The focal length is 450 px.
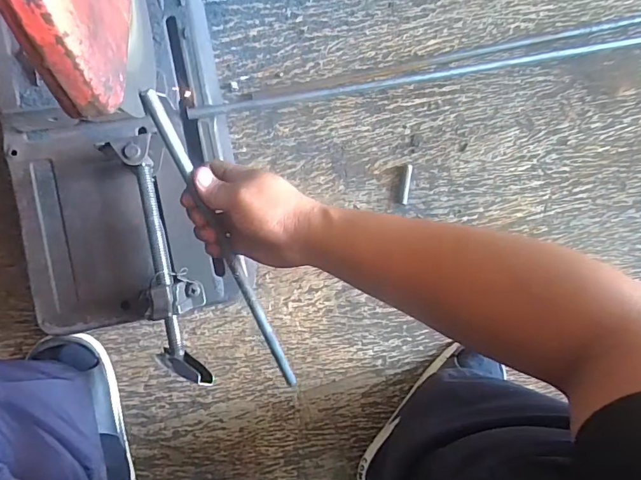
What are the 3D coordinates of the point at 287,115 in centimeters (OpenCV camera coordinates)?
(-4.6, -17.6, 62.8)

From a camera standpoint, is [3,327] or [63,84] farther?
[3,327]

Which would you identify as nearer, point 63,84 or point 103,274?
point 63,84

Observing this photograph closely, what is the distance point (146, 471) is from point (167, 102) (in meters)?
0.48

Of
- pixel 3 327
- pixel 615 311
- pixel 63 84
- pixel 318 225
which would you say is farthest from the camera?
pixel 3 327

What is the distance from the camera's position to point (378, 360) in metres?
0.64

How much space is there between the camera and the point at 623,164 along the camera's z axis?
66.8 cm

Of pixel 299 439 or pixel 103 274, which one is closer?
pixel 103 274

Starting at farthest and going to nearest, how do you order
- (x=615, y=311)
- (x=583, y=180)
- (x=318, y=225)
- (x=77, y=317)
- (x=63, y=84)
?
(x=583, y=180)
(x=77, y=317)
(x=318, y=225)
(x=615, y=311)
(x=63, y=84)

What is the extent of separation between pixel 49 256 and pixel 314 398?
1.261 feet

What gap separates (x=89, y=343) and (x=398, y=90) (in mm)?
547

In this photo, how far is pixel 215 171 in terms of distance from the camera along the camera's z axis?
39.4 centimetres

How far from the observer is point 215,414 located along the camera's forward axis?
60.9 cm

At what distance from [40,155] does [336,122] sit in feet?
1.24

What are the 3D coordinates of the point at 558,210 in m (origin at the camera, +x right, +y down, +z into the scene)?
(0.353, -0.044, 0.661)

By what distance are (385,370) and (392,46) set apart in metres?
0.47

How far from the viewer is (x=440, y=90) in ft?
2.13

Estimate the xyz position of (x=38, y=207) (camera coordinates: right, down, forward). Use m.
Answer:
(-0.333, -0.039, 0.526)

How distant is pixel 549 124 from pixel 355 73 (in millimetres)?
298

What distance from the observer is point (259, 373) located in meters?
0.61

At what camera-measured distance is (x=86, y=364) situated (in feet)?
1.85

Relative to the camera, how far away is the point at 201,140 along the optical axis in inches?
21.64

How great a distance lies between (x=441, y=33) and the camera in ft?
2.13
